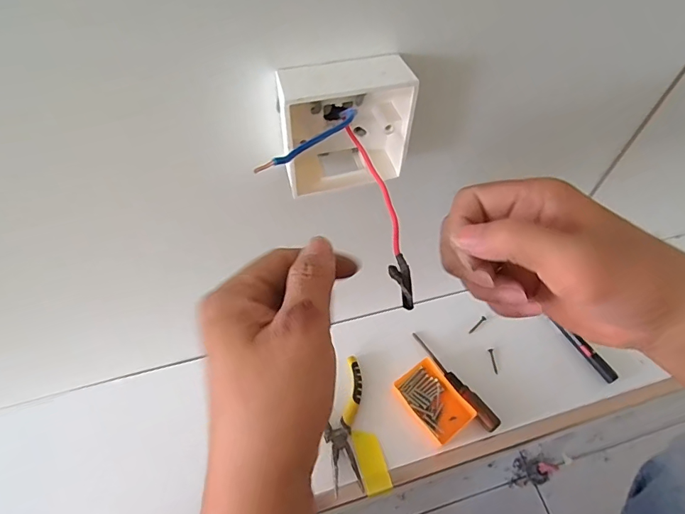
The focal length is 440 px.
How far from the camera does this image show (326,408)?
21.5cm

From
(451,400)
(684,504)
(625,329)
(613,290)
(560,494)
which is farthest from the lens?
(560,494)

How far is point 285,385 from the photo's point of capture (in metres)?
0.198

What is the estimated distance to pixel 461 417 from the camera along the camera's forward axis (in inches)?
21.98

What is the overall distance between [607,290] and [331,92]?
18.2cm

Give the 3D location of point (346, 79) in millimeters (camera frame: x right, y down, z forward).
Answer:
(3, -108, 270)

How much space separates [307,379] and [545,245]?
0.411 feet

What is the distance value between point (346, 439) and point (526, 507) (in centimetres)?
35.3

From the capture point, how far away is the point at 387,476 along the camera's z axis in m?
0.524

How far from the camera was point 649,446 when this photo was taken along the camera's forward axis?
704 mm

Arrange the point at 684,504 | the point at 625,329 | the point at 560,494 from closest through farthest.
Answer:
the point at 625,329 → the point at 684,504 → the point at 560,494

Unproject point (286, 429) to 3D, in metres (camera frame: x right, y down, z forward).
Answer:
(-0.025, 0.076, 0.196)

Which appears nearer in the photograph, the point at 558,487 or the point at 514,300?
the point at 514,300

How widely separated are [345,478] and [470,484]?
0.278 meters

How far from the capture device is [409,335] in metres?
0.617

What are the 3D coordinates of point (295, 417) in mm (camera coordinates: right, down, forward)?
(-21, 72, 200)

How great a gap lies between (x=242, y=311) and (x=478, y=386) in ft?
1.529

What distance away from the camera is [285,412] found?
0.645ft

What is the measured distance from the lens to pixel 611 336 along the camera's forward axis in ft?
0.777

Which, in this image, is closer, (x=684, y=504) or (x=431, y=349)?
(x=684, y=504)

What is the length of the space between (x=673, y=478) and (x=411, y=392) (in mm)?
277

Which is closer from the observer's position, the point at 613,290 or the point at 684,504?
the point at 613,290

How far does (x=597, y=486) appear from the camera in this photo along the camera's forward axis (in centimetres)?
68.5
